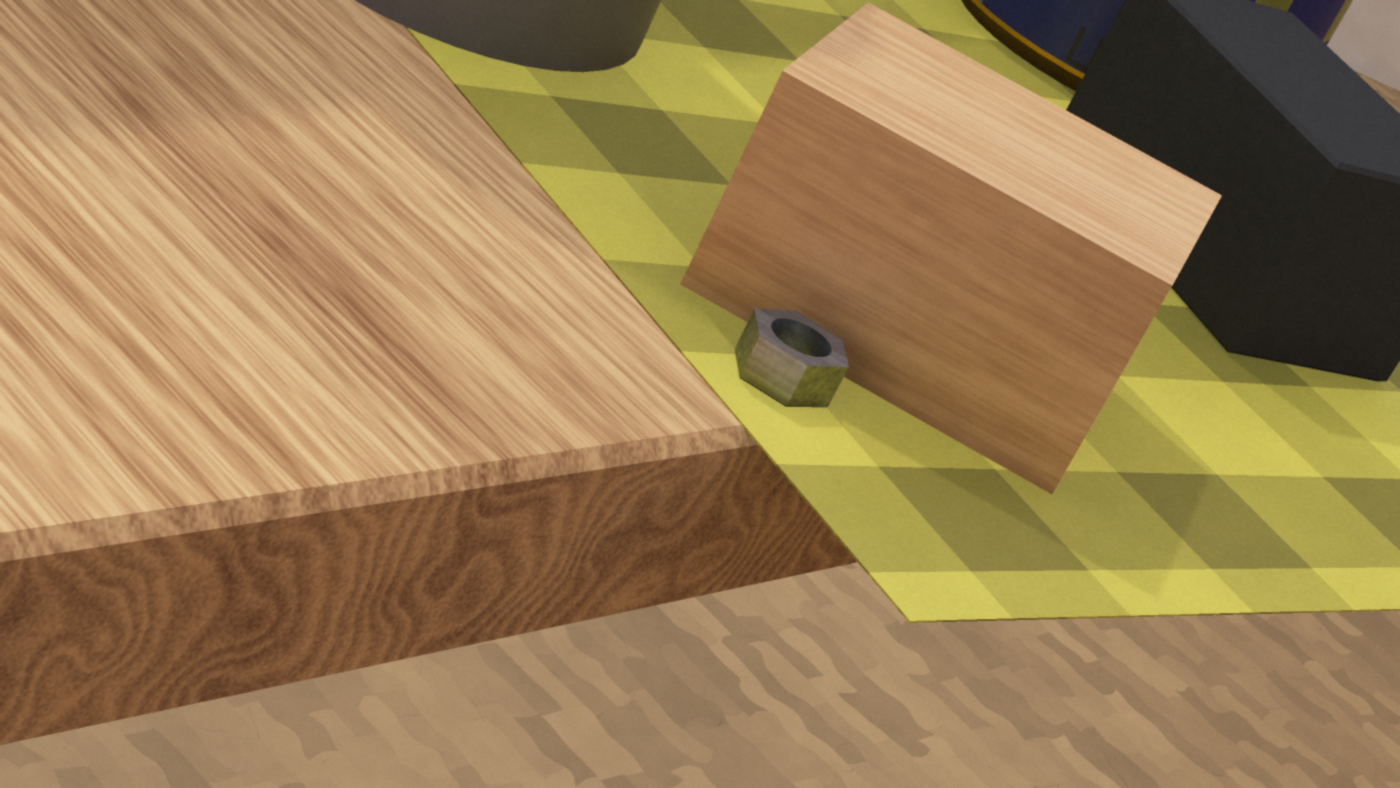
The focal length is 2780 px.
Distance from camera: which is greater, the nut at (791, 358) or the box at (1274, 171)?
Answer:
The box.
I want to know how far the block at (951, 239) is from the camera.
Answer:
36.5cm.
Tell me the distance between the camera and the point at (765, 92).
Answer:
45.5cm.
